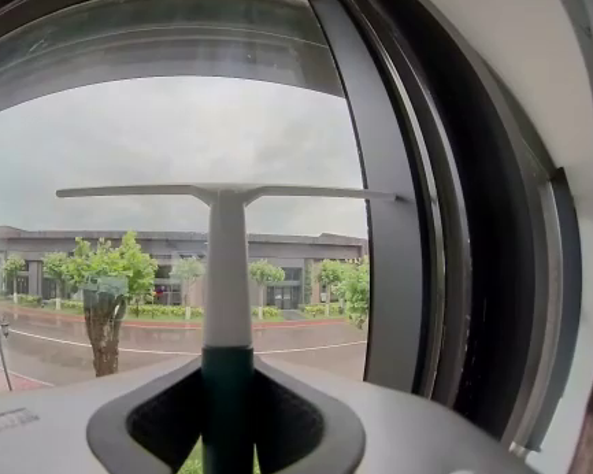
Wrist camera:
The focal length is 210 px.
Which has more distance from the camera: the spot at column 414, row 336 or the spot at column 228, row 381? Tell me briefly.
The spot at column 414, row 336 is farther.
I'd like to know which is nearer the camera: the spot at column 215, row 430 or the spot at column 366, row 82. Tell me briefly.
That's the spot at column 215, row 430.
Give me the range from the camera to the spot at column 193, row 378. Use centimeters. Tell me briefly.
Looks like 6.9cm.
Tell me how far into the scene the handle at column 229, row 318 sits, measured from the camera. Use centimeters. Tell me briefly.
It's about 8.4cm away.
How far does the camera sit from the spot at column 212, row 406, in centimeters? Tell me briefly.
I'd say 6.7cm.
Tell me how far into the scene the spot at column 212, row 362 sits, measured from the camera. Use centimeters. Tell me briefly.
7.3cm, roughly.
